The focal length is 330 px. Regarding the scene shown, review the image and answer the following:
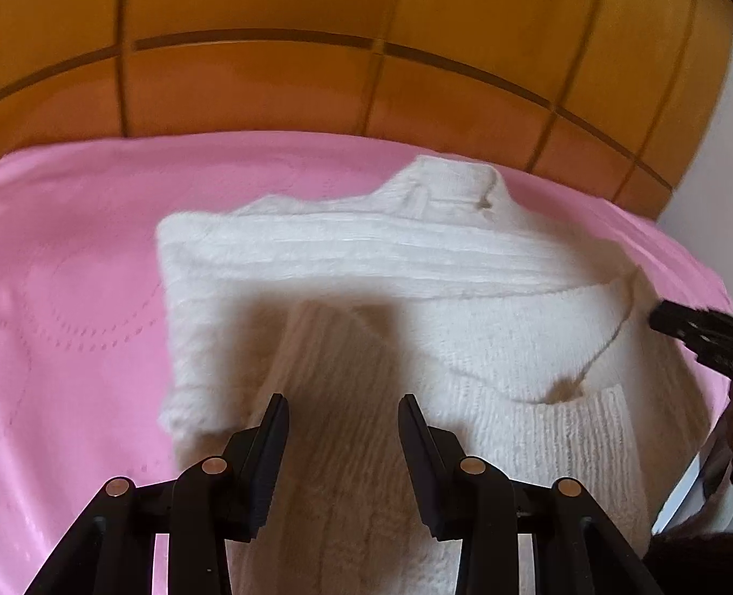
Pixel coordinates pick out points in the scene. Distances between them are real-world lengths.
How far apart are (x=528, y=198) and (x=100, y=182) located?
1.933 feet

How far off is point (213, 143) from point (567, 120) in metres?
0.670

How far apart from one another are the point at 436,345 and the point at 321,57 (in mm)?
451

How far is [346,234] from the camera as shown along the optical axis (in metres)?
0.219

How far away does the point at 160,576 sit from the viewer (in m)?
0.080

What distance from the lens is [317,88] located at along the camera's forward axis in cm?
43.3

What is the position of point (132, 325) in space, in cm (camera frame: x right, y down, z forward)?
(-13.9, 1.5, 16.3)

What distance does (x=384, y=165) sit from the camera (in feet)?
1.347

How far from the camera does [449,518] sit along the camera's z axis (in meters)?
0.064

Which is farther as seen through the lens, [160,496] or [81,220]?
[81,220]

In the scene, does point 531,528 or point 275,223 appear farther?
point 275,223

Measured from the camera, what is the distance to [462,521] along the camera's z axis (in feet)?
0.208

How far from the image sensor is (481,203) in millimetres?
304

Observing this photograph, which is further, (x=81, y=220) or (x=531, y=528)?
(x=81, y=220)

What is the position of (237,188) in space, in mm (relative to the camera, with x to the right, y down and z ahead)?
(-123, -108, 294)

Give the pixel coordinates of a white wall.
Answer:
[723,124]

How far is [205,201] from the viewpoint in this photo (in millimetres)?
269

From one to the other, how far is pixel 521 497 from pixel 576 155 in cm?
80.1

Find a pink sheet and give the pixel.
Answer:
(37,296)

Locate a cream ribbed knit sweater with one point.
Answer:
[399, 286]
